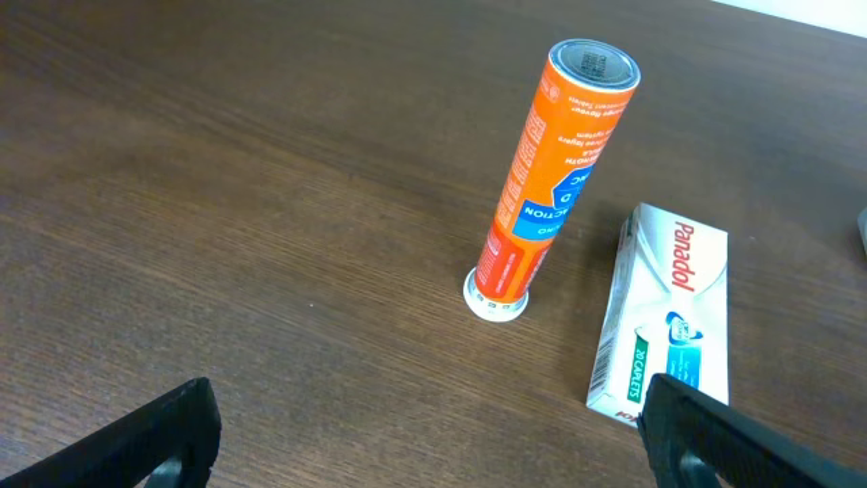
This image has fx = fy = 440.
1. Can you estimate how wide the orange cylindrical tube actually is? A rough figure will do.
I'd say 1 inch.
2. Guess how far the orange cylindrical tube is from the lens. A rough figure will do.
Estimated at 5 inches.
